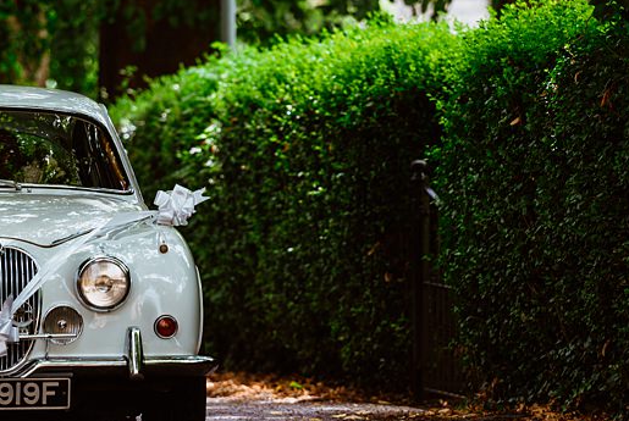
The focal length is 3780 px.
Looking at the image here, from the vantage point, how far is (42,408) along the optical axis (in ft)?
58.6

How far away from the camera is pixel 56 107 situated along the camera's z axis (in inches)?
826

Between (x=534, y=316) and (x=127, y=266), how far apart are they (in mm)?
4316

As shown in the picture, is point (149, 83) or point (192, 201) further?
point (149, 83)

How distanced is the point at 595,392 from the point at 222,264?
1033cm

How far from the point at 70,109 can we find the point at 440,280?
4.63 m

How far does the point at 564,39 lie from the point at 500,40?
4.57 feet

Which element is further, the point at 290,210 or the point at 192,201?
the point at 290,210

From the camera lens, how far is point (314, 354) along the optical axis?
28.2 metres

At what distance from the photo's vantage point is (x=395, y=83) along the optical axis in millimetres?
25374

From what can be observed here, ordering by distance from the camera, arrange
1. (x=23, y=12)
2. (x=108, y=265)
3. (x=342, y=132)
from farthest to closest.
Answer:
(x=23, y=12)
(x=342, y=132)
(x=108, y=265)

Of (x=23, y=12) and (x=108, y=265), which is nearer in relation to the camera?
(x=108, y=265)

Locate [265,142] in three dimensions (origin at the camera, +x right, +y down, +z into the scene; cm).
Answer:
(-37, -51, 2840)

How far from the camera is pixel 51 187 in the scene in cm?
2026

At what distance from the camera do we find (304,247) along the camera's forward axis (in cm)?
2770

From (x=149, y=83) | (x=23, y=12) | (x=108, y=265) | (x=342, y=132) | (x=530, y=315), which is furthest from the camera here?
(x=23, y=12)

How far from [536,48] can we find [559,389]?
6.52 ft

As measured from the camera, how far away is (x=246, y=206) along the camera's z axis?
29702 millimetres

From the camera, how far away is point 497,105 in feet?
73.3

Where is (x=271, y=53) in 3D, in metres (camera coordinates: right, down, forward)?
(-0.33, -1.21, 29.11)

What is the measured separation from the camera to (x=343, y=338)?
88.2 ft

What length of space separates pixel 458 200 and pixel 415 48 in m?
2.04

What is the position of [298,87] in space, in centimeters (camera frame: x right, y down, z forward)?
(-11, -89, 2736)
